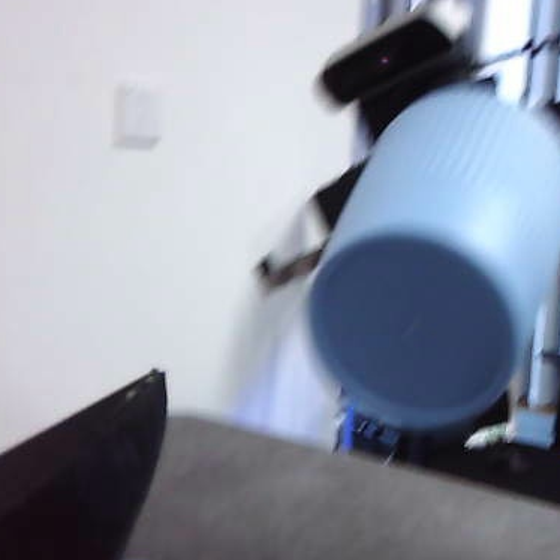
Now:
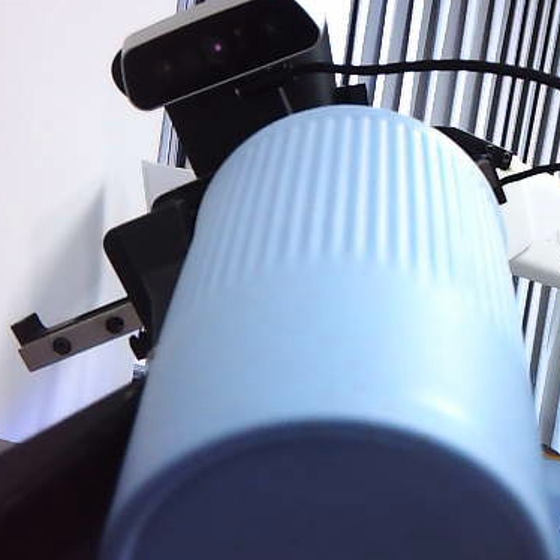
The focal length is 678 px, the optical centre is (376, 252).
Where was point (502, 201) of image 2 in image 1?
out of view
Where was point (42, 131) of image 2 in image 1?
[252, 157]
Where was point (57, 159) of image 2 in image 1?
[265, 181]
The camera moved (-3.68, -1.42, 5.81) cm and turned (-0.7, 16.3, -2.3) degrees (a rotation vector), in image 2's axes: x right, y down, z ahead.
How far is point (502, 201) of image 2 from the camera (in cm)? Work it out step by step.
Match in image 1: out of view, so can't triangulate
Estimated depth ≈ 31.9 cm
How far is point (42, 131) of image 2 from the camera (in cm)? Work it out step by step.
Match in image 1: (252, 157)
Lens distortion: small
Without the rotation = (252, 157) rotated by (0.7, -16.3, 2.3) degrees = (40, 129)
Disparity in x = 40 - 42 = -2 px, too small to triangulate
Estimated depth ≈ 124.0 cm
